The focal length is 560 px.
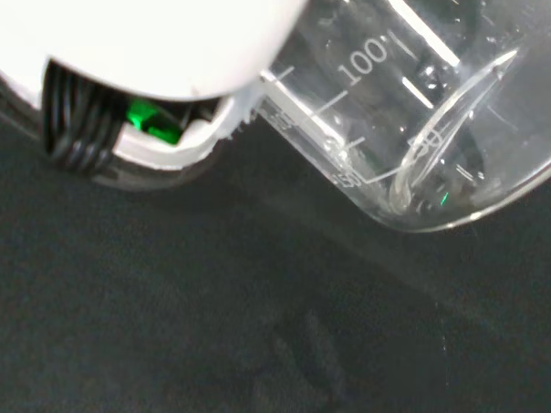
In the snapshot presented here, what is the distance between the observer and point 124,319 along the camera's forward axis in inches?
9.41

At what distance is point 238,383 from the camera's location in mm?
244

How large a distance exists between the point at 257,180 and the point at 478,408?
0.479 feet

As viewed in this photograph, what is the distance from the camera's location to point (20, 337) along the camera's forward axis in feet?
0.76

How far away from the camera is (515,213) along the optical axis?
271 millimetres

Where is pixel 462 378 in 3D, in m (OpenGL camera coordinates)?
(0.086, -0.080, -0.259)

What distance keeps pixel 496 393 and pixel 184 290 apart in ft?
0.50

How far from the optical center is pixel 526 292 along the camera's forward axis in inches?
10.54

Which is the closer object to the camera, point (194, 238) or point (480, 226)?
point (194, 238)

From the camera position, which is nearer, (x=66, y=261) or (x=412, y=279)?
(x=66, y=261)

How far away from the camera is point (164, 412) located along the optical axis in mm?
238

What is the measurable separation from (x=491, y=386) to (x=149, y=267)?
16.6 centimetres

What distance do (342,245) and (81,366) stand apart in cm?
12.4

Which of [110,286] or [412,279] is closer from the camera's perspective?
[110,286]

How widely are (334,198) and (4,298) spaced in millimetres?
148

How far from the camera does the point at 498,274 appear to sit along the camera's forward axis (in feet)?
0.88

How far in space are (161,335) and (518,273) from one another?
16.9 cm

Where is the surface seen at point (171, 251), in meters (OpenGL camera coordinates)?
(-0.046, -0.020, -0.245)

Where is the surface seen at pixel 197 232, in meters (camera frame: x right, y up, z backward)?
(-0.035, -0.011, -0.248)

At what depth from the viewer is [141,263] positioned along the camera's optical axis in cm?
24.3

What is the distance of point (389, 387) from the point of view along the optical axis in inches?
9.99
